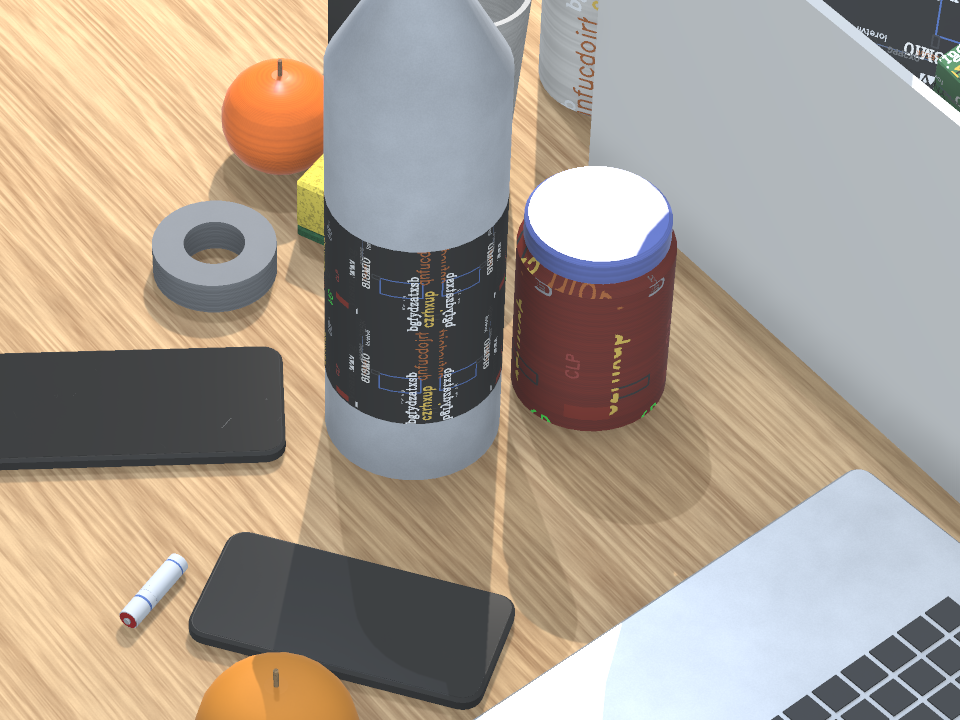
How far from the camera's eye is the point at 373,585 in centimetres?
177.3

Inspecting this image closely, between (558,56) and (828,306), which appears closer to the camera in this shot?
(828,306)

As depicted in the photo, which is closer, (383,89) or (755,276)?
(383,89)

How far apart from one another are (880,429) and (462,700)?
0.921 feet

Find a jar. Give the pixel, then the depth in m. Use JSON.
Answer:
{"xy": [593, 298], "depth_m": 1.787}

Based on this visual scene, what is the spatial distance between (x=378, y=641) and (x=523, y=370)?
177 mm

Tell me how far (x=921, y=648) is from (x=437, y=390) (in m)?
0.263

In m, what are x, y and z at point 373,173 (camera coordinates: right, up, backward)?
(-0.049, 0.085, -1.695)

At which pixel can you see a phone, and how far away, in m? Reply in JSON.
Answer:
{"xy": [354, 619], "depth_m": 1.757}

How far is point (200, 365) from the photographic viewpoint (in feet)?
6.150

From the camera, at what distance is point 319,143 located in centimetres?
196.1

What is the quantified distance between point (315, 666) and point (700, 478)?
0.870 ft

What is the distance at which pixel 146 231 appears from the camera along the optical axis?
195.6cm

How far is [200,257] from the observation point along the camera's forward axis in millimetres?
1943

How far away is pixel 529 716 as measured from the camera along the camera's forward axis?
171.3 cm

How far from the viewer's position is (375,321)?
1.761 meters

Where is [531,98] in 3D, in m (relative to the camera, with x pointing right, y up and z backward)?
(0.028, 0.144, -2.039)

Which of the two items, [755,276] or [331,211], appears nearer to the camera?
[331,211]

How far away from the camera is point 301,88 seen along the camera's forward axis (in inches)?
76.95
